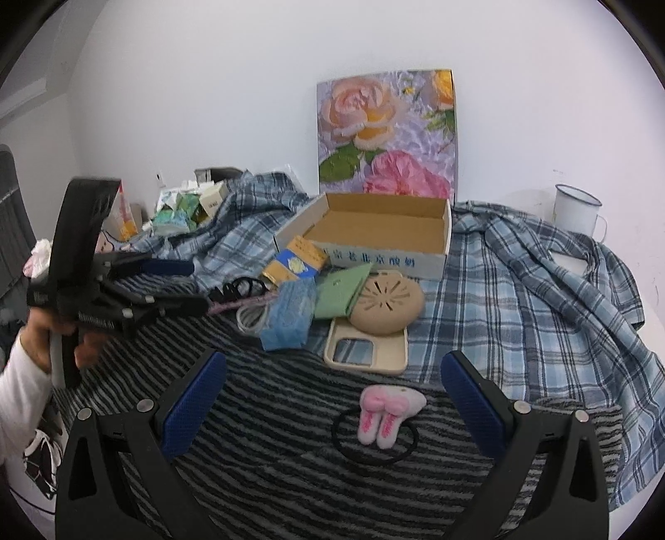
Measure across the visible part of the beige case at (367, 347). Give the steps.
Physical size ≈ 7.5 cm
Edges: (326, 341), (407, 354)
Size in the image = √((407 − 326)² + (354 − 341)²) = 82 px
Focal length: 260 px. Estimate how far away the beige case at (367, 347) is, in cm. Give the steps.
Distance from the camera = focal length × physical size / size in the image = 260 × 7.5 / 82 = 23.8 cm
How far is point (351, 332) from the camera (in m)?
0.246
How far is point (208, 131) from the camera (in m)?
0.659
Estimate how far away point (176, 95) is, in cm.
61.2
